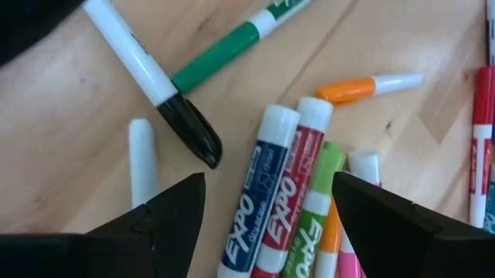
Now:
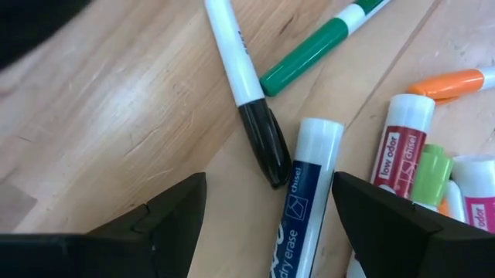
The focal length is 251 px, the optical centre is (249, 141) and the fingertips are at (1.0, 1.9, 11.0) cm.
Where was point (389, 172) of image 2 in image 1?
[291, 166]
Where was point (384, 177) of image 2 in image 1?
[287, 171]
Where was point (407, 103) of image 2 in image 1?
[310, 106]
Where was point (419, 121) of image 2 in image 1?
[318, 122]
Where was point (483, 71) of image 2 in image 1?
[376, 79]
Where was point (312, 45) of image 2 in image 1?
[224, 47]
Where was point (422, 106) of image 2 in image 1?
[322, 110]
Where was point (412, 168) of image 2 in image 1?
[310, 163]
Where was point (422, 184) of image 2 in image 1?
[320, 177]
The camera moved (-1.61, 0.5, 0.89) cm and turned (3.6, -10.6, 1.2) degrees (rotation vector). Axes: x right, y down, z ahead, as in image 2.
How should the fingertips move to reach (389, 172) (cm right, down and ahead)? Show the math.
Match in image 1: (291, 166)
Lens distortion: small
With the camera's turn undone = (291, 166) rotated by (-3.6, 10.6, -1.2) degrees = (342, 182)
Disparity in x = 342 - 389 = -47 px
Pixels from centre = 342 - 249 = 93 px
Depth = (focal length · move right - pixels from centre · move ahead) / disparity = (251 · (-1.61) - 93 · 0.89) / (-47) = (-404.11 - 82.77) / (-47) = -486.88 / (-47) = 10.4 cm
Right of the camera = (x - centre x) · depth / focal length = (389 - 249) · 10.4 / 251 = 5.8 cm
Down from the camera = (y - centre y) · depth / focal length = (172 - 141) · 10.4 / 251 = 1.3 cm
Offset = (right, down, depth) - fingertips = (5.8, 1.3, 10.4) - (1.0, 1.9, 11.0) = (4.8, -0.6, -0.6) cm
Is that point where the fingertips would close? maybe
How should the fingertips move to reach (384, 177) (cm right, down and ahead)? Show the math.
Match in image 1: (287, 171)
Lens distortion: small
With the camera's turn undone = (287, 171) rotated by (-3.6, 10.6, -1.2) degrees = (338, 188)
Disparity in x = 338 - 384 = -46 px
Pixels from centre = 338 - 249 = 89 px
Depth = (focal length · move right - pixels from centre · move ahead) / disparity = (251 · (-1.61) - 89 · 0.89) / (-46) = (-404.11 - 79.21) / (-46) = -483.32 / (-46) = 10.5 cm
Right of the camera = (x - centre x) · depth / focal length = (384 - 249) · 10.5 / 251 = 5.6 cm
Down from the camera = (y - centre y) · depth / focal length = (177 - 141) · 10.5 / 251 = 1.5 cm
Offset = (right, down, depth) - fingertips = (5.6, 1.5, 10.5) - (1.0, 1.9, 11.0) = (4.6, -0.4, -0.5) cm
Is that point where the fingertips would close? maybe
